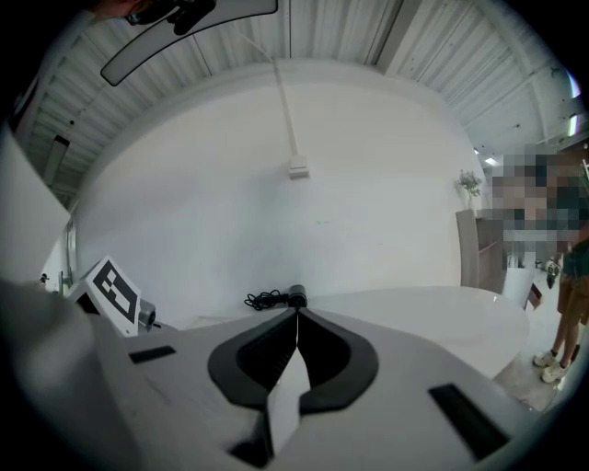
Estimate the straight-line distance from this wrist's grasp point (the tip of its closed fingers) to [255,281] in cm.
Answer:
50.9

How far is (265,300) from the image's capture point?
0.516m

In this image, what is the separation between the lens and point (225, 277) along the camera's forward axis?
1.866 ft

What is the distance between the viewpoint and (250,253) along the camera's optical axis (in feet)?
1.888

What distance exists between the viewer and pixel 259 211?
586 millimetres

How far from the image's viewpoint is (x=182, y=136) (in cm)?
62.3

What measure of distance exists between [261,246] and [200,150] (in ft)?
2.147

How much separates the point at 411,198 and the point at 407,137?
0.438m

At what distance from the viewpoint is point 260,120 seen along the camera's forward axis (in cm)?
62.0

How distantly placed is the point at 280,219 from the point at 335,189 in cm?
28.2

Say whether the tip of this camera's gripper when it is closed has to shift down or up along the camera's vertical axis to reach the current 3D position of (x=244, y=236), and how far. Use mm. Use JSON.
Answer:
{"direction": "up", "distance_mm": 52}

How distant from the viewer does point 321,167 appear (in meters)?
0.600

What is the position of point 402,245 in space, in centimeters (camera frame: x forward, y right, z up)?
(58.2, 52.1, -4.1)

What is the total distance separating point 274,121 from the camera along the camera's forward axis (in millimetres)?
618

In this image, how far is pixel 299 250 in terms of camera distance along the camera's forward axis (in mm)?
577

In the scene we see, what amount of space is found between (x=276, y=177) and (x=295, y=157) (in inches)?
4.76

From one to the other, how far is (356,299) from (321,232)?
1.020ft

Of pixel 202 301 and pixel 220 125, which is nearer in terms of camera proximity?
pixel 202 301

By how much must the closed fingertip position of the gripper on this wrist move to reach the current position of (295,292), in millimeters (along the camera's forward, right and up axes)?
(367, 7, -147)

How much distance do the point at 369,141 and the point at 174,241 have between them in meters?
1.158

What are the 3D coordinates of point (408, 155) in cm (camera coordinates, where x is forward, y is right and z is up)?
(61.8, 66.2, 48.3)

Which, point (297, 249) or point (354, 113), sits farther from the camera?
point (354, 113)

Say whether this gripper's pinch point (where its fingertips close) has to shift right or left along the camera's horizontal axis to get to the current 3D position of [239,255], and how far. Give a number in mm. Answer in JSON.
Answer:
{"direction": "left", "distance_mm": 236}

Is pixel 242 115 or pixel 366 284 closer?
pixel 366 284

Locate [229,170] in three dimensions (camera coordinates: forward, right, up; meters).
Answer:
(0.600, -0.321, 0.321)
